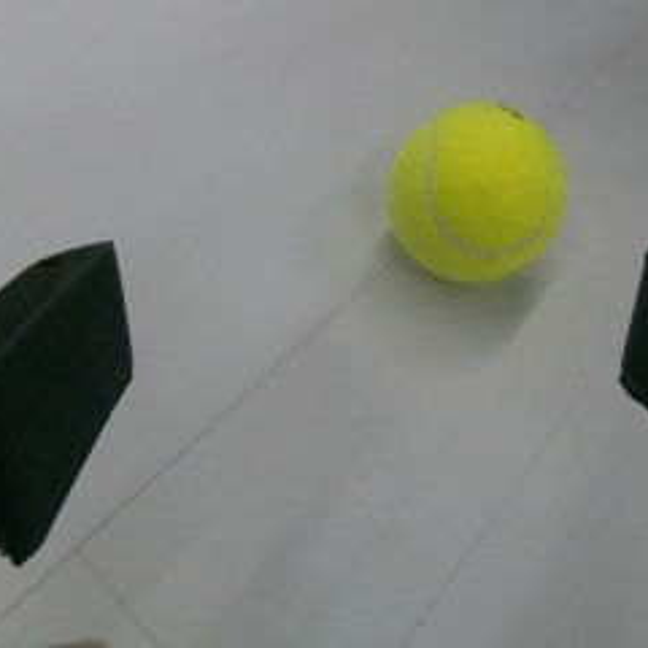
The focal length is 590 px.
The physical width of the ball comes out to 0.06 meters.
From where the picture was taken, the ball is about 0.20 meters away.
